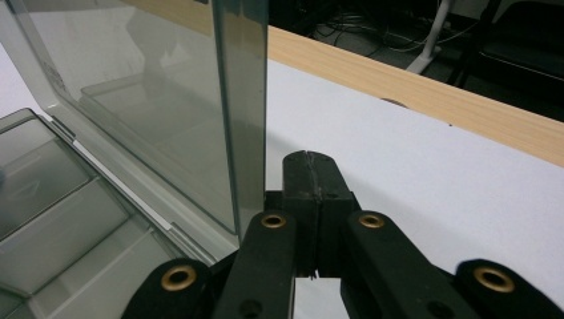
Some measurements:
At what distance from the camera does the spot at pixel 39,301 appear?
15.0 cm

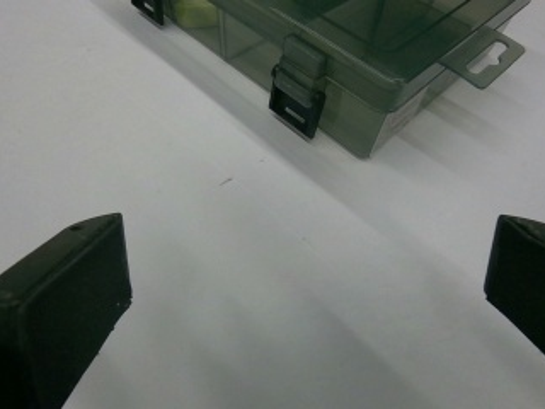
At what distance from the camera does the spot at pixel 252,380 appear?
11.8 cm

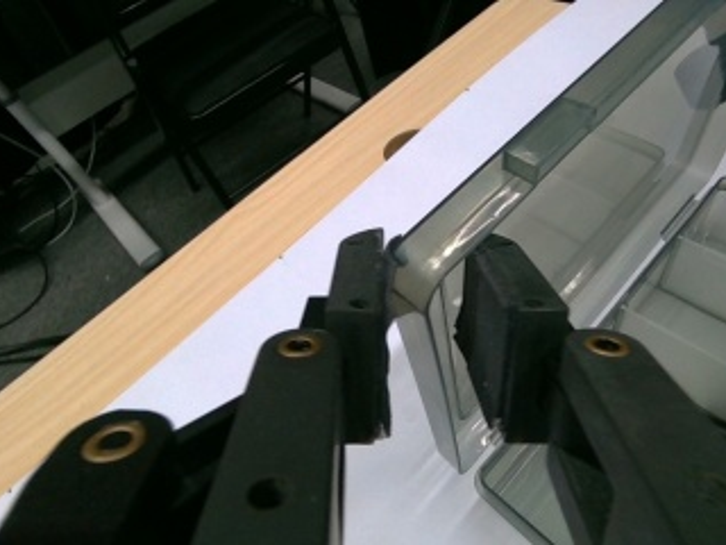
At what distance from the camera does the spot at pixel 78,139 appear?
160.7 cm

